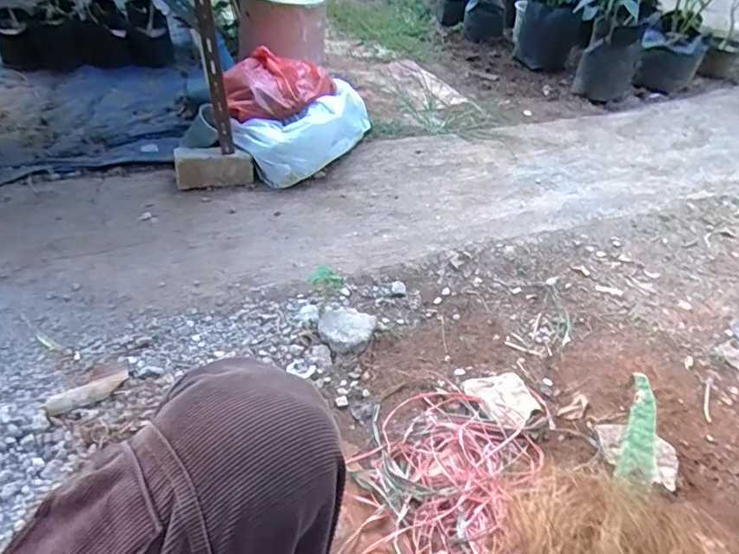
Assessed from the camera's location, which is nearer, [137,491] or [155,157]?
[137,491]

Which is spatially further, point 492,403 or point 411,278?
point 411,278

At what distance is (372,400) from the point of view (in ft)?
3.190

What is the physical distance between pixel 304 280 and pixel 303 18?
1129 millimetres

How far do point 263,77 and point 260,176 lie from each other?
345mm

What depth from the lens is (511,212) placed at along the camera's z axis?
4.906 ft

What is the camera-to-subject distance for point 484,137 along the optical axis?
1865 mm

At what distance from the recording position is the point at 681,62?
2337 millimetres

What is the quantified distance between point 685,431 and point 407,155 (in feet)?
3.618

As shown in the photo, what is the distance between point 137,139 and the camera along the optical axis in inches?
65.49

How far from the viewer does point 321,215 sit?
140.7cm

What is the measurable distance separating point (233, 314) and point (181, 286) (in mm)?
145

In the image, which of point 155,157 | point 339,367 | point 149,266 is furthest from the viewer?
point 155,157

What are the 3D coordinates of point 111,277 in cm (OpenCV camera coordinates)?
(-56.7, 0.1, 113.2)

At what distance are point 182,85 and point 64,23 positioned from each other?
429 mm

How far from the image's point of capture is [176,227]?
51.13 inches

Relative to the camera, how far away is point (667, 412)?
1004 millimetres

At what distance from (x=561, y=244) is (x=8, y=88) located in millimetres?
1885

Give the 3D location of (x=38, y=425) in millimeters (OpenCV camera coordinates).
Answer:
(-537, 240, 833)

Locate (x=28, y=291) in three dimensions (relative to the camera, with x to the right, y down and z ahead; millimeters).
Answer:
(-714, 30, 1074)

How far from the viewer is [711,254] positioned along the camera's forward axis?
4.710ft

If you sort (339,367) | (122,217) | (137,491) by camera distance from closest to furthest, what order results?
(137,491), (339,367), (122,217)
